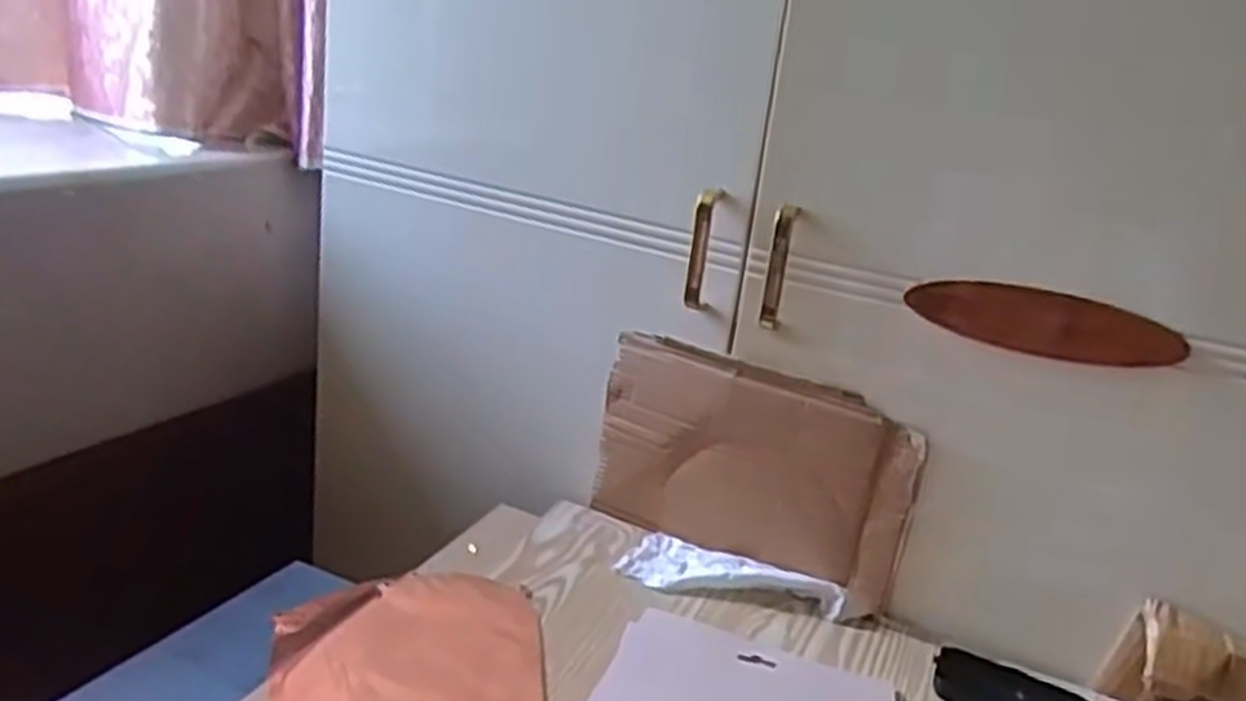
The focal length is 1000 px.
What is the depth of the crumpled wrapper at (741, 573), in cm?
82.7
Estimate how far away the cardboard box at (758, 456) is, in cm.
84.7
